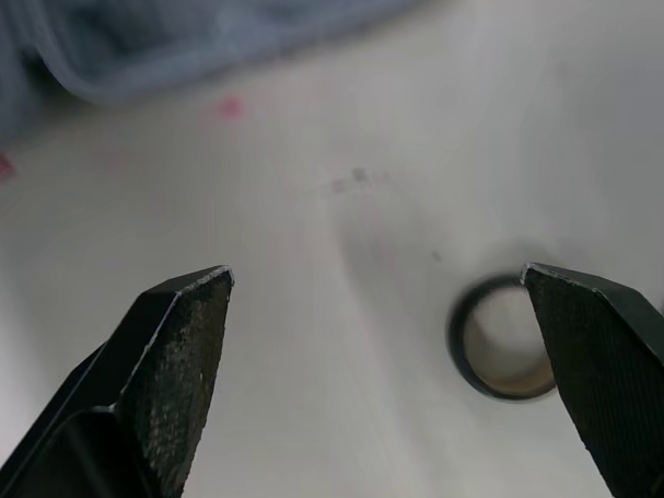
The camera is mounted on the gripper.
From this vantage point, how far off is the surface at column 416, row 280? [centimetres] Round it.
15 cm
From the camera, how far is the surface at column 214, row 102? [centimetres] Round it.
15 cm
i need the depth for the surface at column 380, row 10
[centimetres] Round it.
15 cm
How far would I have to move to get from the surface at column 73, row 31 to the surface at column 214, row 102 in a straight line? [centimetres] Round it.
5 cm
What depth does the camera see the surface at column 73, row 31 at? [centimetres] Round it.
14 cm
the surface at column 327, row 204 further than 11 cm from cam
yes
